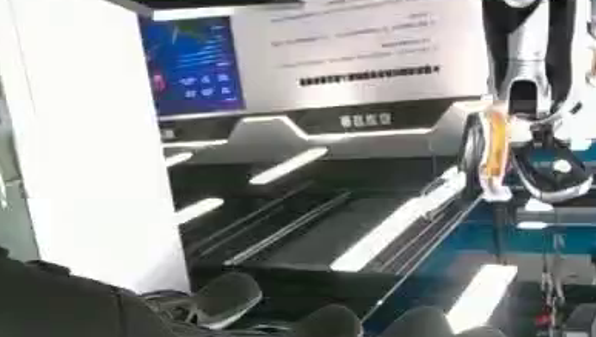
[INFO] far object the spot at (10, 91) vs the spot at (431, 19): the spot at (431, 19)
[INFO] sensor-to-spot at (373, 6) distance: 7.1m
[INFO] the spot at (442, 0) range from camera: 6.7m
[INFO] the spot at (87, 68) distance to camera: 3.5m
